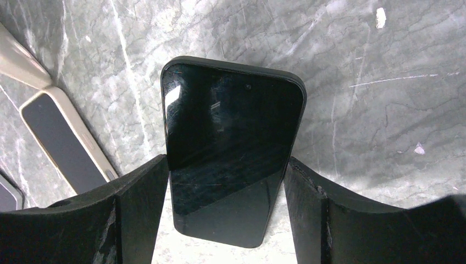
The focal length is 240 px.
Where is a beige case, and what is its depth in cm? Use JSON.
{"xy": [54, 92], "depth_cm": 20.7}
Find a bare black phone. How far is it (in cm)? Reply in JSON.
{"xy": [233, 104], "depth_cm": 11.4}
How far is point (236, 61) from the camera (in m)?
0.138
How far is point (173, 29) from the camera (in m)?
0.145
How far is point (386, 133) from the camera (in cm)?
12.2
